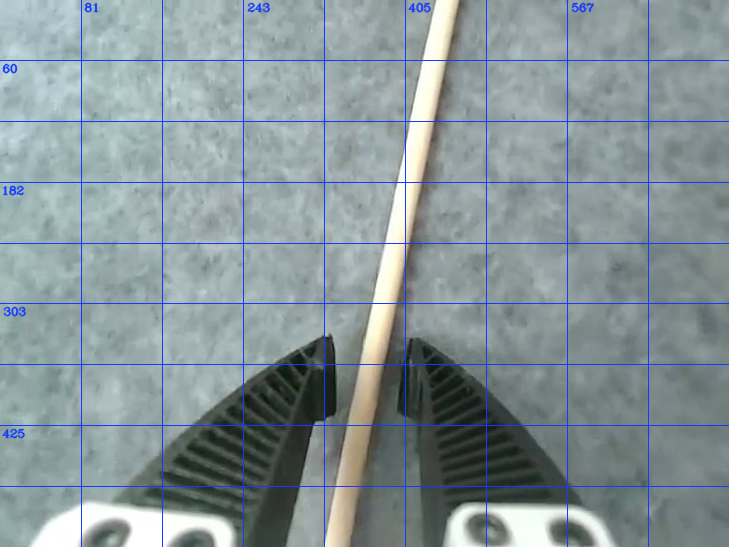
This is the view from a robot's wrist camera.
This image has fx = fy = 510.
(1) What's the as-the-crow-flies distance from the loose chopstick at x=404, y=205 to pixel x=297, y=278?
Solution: Looks like 33mm.
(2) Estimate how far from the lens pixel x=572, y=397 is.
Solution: Estimated at 119mm.
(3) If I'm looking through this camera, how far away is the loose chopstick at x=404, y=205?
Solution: I'd say 128mm.
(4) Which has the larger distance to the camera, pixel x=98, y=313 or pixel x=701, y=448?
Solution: Pixel x=98, y=313 is further away.
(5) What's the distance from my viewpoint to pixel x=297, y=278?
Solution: That's 132mm.
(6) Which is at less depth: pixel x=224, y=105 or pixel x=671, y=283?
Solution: It's pixel x=671, y=283.
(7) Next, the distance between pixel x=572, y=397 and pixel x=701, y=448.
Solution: About 29mm apart.
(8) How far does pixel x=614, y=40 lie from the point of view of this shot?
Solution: About 130mm.
